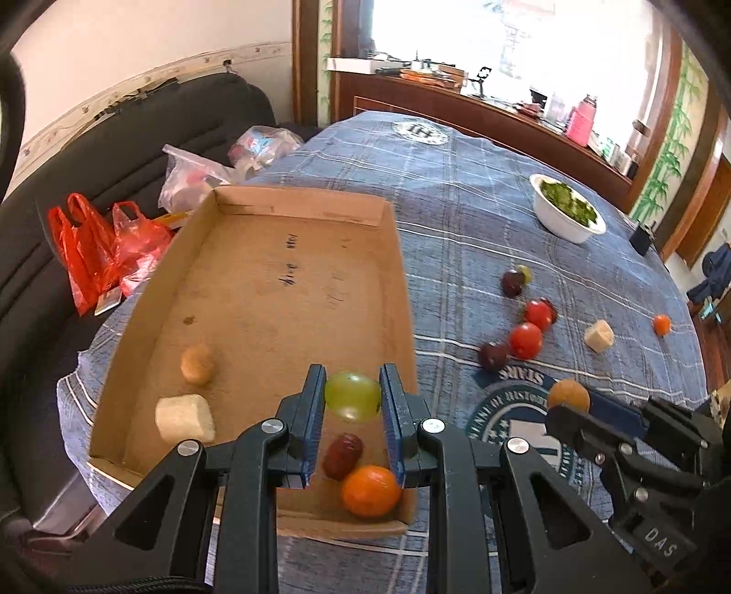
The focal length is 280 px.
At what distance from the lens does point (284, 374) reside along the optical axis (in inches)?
7.75

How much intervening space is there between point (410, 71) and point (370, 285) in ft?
3.119

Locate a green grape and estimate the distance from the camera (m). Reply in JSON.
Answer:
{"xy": [353, 395], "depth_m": 0.111}

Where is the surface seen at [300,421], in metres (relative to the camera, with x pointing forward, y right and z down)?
(0.086, -0.017, 0.040)

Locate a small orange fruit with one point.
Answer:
[661,325]

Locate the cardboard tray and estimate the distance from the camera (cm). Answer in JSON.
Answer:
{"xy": [293, 283], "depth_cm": 25.1}

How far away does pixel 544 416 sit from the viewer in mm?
187

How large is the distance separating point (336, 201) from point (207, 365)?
215 mm

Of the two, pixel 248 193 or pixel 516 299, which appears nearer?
pixel 516 299

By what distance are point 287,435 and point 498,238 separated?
34.9 cm

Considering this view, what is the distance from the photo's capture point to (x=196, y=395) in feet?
0.507

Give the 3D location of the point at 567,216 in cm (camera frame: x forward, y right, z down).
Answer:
(30.3, 30.8, -11.8)

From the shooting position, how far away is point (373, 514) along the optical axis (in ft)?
0.414

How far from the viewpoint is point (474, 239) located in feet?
1.056

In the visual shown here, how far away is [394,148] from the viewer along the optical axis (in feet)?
1.556

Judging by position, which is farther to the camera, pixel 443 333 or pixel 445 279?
pixel 445 279

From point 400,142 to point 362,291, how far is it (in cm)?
39.7

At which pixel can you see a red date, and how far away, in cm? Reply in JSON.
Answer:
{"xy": [343, 455], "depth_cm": 15.1}

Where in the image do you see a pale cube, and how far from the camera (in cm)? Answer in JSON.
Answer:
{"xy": [184, 418], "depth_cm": 13.9}

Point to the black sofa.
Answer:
(91, 151)

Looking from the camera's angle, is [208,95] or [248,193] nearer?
[248,193]

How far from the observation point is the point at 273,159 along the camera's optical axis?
82.8 cm

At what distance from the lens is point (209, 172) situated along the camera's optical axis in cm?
68.4
